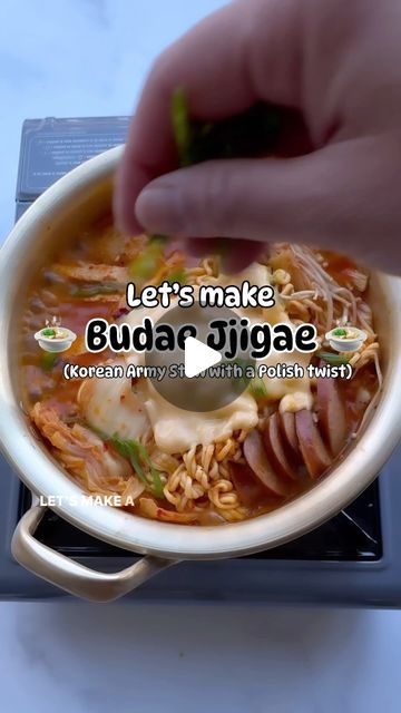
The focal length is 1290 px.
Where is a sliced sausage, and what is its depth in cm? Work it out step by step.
Location: (331, 414)
Endpoints: (325, 379), (336, 455)
Size in pixels = sqrt((336 - 325)^2 + (455 - 379)^2) = 77 px
Physical size: about 4.2 cm
Depth = focal length * physical size / size in pixels = 1290 * 4.2 / 77 = 70.4 cm
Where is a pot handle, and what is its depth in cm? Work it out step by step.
Location: (76, 570)
Endpoints: (11, 544), (140, 584)
Size in pixels = sqrt((140 - 11)^2 + (584 - 544)^2) = 135 px
Physical size: about 6.8 cm
Depth = focal length * physical size / size in pixels = 1290 * 6.8 / 135 = 65.0 cm
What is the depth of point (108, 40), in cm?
96.1
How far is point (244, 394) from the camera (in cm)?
72.4
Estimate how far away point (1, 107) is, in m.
0.934
